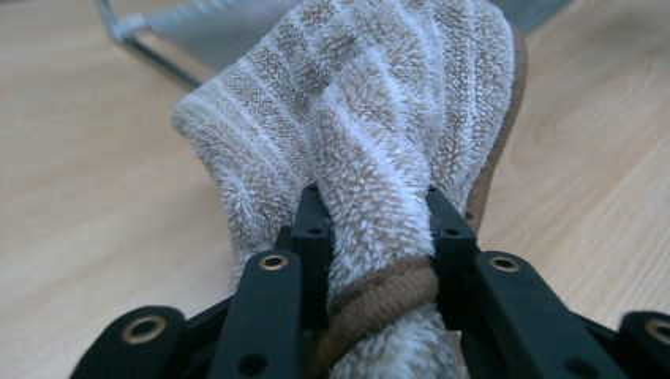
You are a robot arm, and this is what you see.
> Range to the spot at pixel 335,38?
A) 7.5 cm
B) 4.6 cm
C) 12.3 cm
C)
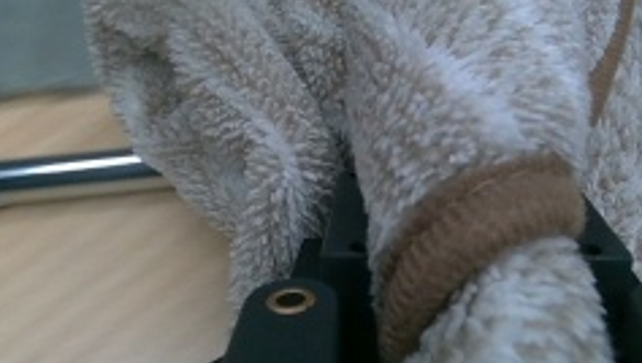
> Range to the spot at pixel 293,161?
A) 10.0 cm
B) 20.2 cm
A)
